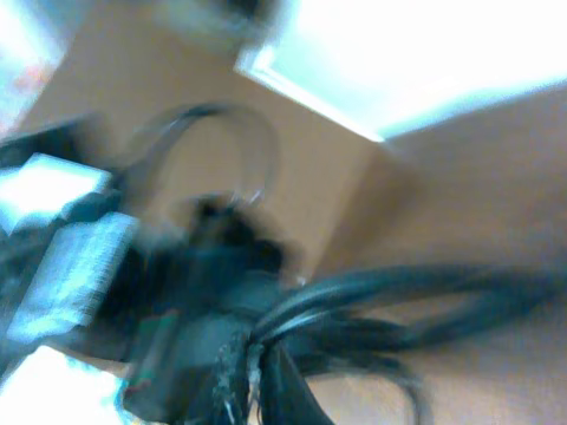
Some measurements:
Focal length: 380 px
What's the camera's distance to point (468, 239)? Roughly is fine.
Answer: 53 cm
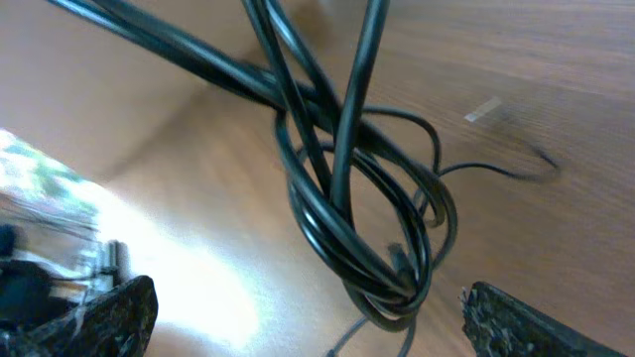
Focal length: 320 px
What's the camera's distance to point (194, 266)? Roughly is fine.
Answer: 46 cm
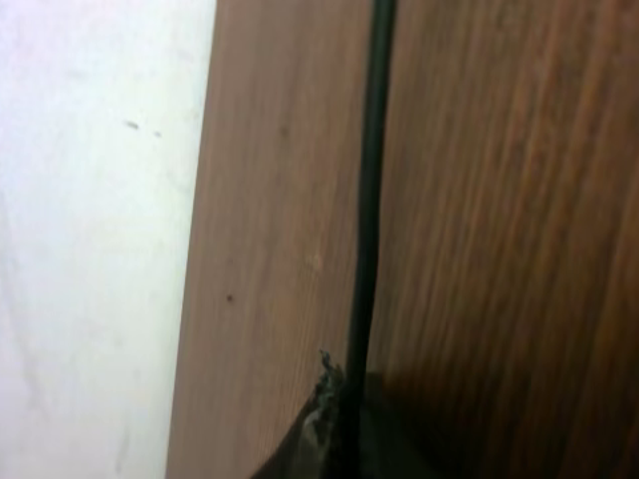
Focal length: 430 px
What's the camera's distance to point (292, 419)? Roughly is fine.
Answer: 15 cm
